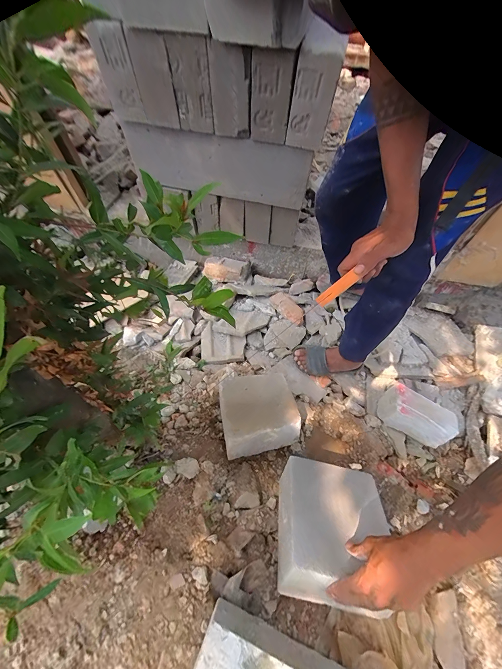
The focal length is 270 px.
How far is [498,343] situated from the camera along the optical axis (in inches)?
39.48

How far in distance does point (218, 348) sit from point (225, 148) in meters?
0.648

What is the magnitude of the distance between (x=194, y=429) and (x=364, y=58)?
261.6 cm

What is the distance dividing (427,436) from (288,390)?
0.433 m

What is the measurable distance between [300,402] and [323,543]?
1.406ft

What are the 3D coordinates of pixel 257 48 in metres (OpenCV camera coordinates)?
(0.014, -0.639, 0.601)

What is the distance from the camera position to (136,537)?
525 mm

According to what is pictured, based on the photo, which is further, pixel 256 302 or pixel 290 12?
pixel 256 302

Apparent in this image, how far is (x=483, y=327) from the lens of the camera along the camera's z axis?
40.36 inches

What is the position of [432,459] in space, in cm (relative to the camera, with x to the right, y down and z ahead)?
(56.5, 39.1, 84.0)

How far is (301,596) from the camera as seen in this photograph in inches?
18.75

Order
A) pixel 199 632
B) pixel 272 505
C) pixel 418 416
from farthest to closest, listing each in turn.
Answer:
pixel 418 416 > pixel 272 505 > pixel 199 632

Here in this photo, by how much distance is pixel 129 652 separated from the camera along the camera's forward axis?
45.7 cm

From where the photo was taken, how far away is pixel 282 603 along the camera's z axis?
49.7cm

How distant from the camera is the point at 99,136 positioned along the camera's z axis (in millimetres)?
1768

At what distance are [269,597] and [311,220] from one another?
1243mm

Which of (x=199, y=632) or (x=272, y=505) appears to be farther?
(x=272, y=505)

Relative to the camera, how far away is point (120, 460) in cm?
33.3

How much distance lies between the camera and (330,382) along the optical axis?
95.4 cm

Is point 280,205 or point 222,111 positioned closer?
point 222,111

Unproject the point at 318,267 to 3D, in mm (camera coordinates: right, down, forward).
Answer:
(299, -297, 1189)

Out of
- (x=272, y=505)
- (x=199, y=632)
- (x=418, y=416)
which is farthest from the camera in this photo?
(x=418, y=416)

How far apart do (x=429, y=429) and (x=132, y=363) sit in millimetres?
980
